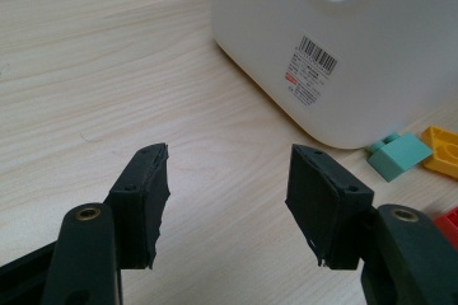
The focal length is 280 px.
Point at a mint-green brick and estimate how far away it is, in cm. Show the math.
Location: (400, 154)
Edge pixels: (374, 167), (417, 139)
Apparent span = √((417 − 374)² + (167 − 139)²) = 51 px
Physical span ≈ 3.4 cm
Depth = focal length × physical span / apparent span = 280 × 3.4 / 51 = 18.7 cm
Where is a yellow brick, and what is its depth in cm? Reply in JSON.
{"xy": [452, 151], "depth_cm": 18.8}
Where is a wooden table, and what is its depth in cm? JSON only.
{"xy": [32, 95], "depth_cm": 19.3}
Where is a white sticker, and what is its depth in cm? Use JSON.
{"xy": [309, 78], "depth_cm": 15.8}
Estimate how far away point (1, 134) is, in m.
0.17
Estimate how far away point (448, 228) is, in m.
0.14
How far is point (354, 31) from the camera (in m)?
0.12
